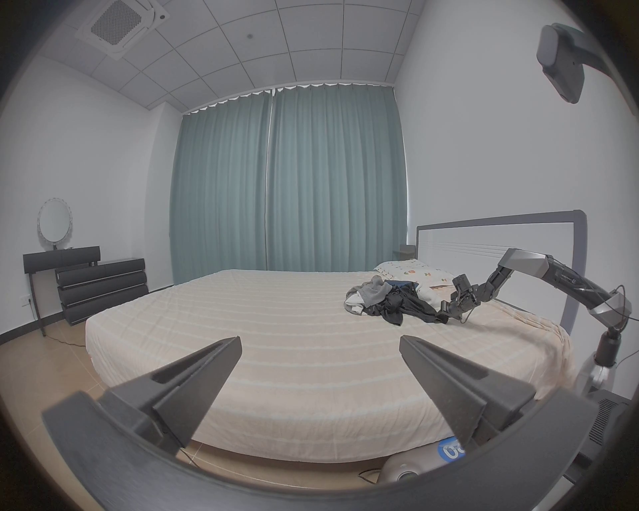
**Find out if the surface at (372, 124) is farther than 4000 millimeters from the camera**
no

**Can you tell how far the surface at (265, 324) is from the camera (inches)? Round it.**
25 inches

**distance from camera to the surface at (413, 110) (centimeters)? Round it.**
139 centimeters

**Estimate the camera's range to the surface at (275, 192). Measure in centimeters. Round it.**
199 centimeters

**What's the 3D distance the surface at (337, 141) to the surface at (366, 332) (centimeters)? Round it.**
211 centimeters

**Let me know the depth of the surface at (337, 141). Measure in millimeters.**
1873 millimeters

